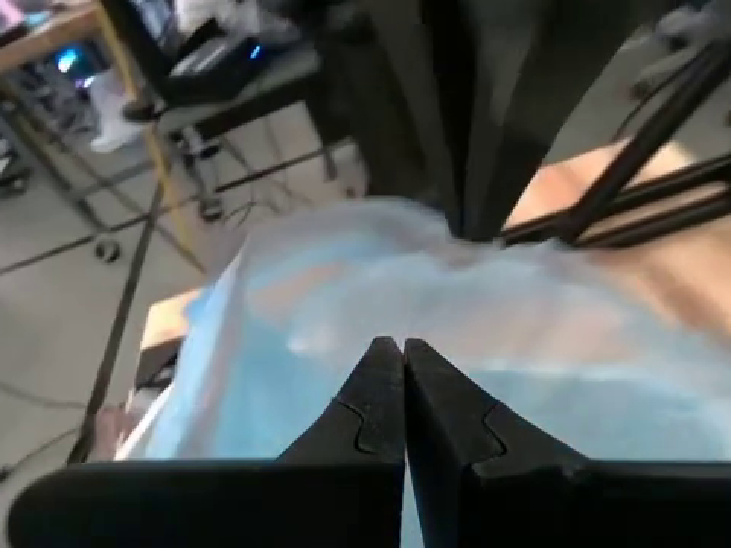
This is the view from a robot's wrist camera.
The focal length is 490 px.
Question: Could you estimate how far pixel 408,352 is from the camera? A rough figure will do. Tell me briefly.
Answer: Measured from the camera, pixel 408,352 is 4 in away.

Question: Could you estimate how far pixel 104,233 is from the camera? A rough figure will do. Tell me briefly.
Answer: Measured from the camera, pixel 104,233 is 103 in away.

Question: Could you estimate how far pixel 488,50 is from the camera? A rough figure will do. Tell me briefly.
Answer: Measured from the camera, pixel 488,50 is 5 in away.

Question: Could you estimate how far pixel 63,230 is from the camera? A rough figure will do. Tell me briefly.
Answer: Measured from the camera, pixel 63,230 is 118 in away.

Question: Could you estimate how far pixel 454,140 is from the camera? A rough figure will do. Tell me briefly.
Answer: Measured from the camera, pixel 454,140 is 6 in away.

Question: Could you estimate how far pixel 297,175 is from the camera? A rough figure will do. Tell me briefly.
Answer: Measured from the camera, pixel 297,175 is 99 in away.

